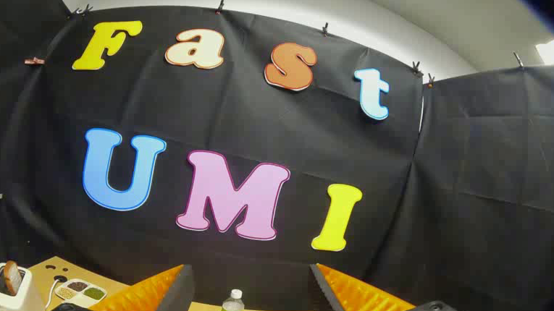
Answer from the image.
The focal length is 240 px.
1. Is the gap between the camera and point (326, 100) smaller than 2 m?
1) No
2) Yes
2)
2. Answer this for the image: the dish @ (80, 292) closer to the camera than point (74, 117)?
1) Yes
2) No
1)
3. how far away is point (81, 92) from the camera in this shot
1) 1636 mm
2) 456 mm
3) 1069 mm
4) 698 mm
4)
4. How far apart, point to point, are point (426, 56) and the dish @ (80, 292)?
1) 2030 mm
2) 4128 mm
1)
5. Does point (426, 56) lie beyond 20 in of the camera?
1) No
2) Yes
2)
